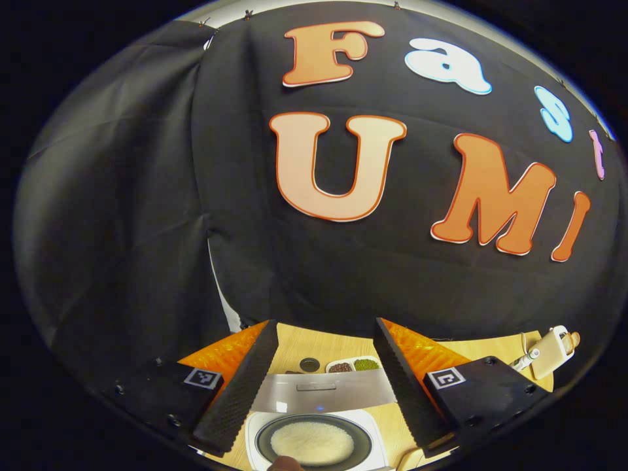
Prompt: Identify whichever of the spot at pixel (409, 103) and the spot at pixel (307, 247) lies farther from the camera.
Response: The spot at pixel (307, 247).

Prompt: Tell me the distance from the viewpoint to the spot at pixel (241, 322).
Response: About 94.7 centimetres.

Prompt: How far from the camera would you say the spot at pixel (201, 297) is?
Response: About 69.5 centimetres.

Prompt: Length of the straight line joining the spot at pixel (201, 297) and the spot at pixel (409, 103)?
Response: About 93.6 centimetres.

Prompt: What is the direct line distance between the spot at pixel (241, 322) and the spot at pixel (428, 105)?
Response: About 120.5 centimetres.

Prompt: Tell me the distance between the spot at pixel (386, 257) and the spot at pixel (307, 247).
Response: About 21.3 centimetres.

